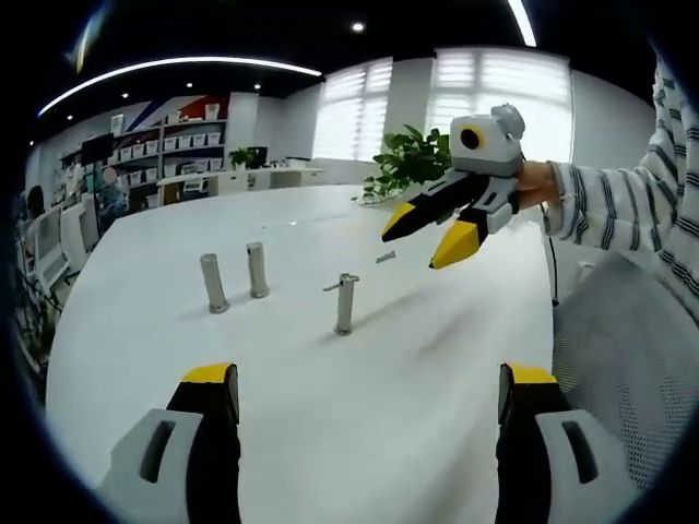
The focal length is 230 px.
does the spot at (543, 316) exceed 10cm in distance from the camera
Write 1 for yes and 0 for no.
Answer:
1
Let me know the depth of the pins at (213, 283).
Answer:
20.7cm
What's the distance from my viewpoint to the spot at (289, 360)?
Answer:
18.3cm
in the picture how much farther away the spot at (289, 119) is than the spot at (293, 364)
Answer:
408.1cm
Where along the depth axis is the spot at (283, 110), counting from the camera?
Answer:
438.0cm
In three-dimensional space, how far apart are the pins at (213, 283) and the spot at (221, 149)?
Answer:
525.0cm
